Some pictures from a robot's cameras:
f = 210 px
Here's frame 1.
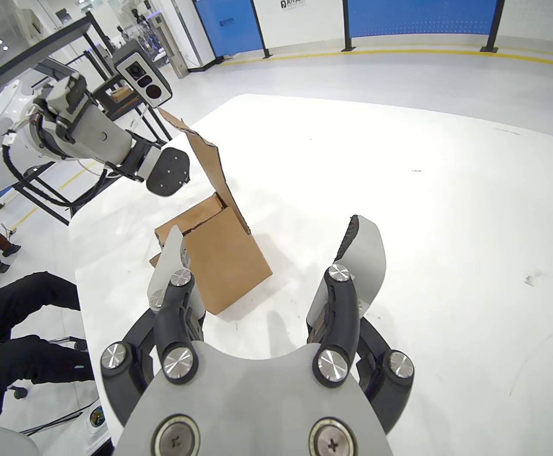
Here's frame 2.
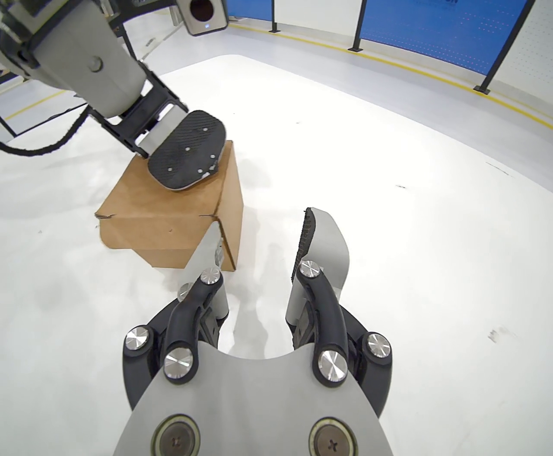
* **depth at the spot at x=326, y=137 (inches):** 12
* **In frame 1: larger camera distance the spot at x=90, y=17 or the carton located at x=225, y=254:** spot at x=90, y=17
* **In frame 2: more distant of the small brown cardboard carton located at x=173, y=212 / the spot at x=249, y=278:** spot at x=249, y=278
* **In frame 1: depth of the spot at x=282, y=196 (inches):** 12
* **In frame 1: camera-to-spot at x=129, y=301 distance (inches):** 11
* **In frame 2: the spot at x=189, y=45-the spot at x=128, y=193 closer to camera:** spot at x=128, y=193
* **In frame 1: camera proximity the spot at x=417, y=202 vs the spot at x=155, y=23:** spot at x=417, y=202
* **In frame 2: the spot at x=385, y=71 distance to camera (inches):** 72
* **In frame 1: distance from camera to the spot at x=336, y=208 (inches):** 10
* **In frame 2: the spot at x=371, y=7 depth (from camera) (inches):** 70
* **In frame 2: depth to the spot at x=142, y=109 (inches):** 5
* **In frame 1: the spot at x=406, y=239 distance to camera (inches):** 8
